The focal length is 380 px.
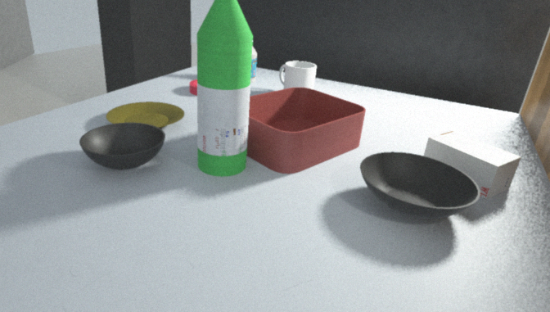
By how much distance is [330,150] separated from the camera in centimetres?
73.6

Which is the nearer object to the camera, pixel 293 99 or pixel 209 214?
pixel 209 214

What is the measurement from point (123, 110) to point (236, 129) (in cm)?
37.9

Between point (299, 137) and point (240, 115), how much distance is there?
0.111 meters

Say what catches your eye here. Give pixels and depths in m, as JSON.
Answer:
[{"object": "mug", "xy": [298, 74], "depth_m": 1.037}, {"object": "bowl", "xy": [123, 144], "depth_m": 0.707}, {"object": "bottle", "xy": [223, 85], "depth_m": 0.582}, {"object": "plate", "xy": [146, 114], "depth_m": 0.876}]

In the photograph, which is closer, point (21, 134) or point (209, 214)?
point (209, 214)

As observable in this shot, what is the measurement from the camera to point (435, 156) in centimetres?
71.9

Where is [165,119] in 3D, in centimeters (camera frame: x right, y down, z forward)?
(-25.0, -8.3, 85.3)

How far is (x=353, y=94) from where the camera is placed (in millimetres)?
1161

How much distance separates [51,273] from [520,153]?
90.0 cm

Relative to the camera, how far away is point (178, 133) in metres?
0.804

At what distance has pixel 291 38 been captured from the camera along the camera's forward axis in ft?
4.723

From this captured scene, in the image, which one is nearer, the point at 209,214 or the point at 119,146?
the point at 209,214

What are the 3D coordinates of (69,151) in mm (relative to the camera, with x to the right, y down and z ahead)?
(-383, -9, 691)

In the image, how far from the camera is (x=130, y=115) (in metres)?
0.861

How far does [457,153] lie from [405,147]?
15.3 cm

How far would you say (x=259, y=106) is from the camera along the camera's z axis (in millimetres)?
838

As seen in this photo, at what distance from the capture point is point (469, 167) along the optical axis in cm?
66.9
